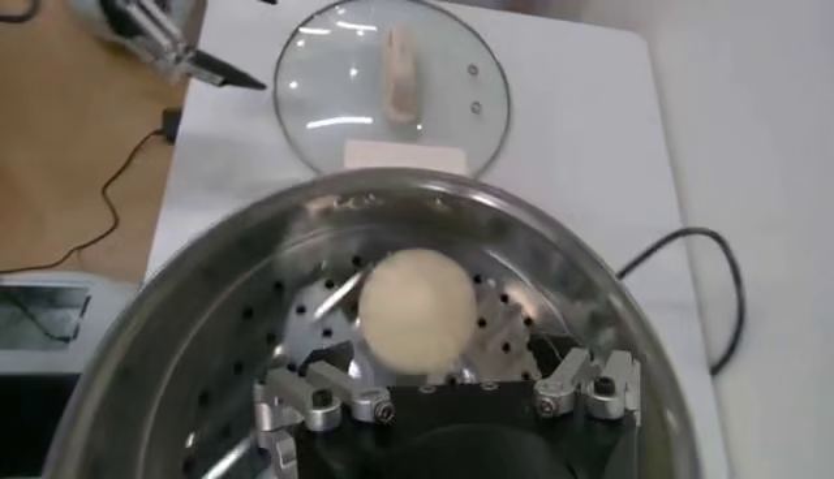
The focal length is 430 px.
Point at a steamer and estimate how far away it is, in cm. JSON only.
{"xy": [197, 314], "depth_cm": 24.6}
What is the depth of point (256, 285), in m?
0.272
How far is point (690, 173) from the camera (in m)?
0.515
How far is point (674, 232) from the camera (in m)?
0.507
